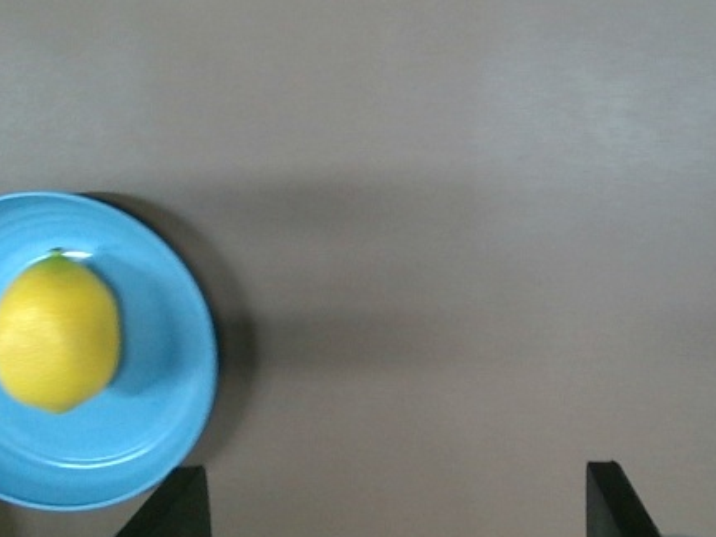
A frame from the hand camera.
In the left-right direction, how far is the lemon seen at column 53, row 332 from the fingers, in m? 0.195 m left
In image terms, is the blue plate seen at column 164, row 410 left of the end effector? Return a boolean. True
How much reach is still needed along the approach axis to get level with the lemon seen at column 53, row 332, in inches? 7.0 in
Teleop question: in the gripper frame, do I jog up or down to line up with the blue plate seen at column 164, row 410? Down
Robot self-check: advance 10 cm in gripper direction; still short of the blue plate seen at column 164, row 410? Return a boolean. True
